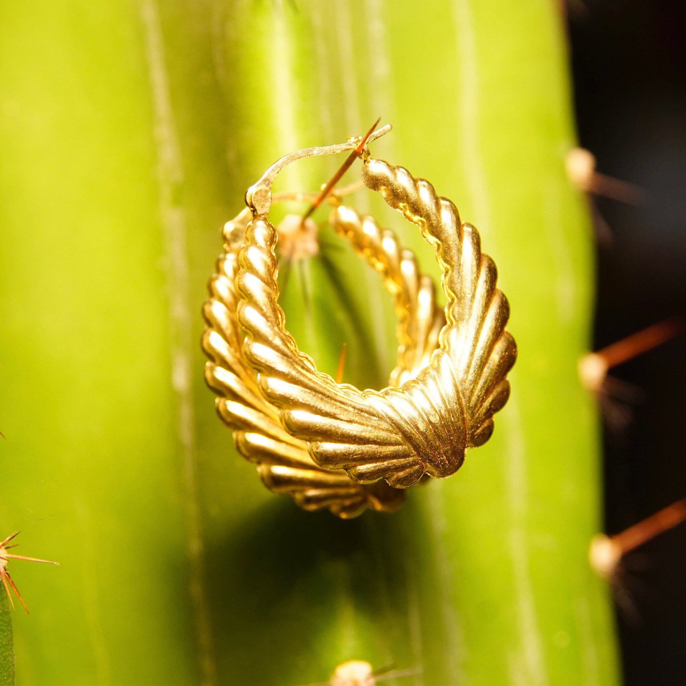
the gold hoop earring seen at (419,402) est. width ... 2.1 centimetres.
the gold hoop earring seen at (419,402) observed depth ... 8.6 centimetres.
